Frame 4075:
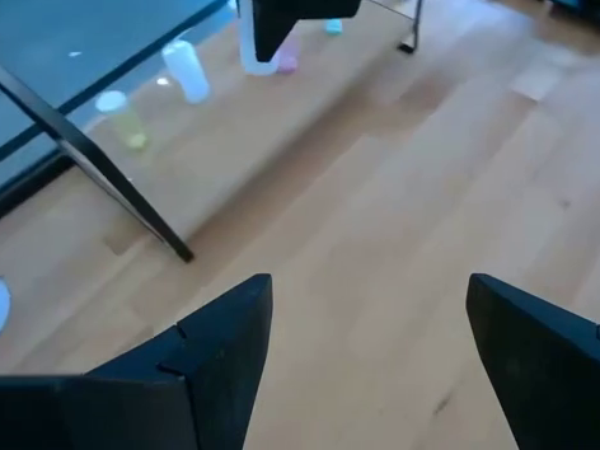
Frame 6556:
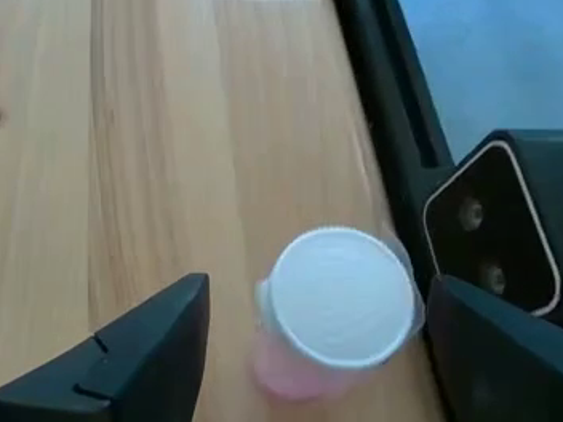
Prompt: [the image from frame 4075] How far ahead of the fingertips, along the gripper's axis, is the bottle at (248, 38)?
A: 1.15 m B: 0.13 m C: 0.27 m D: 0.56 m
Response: C: 0.27 m

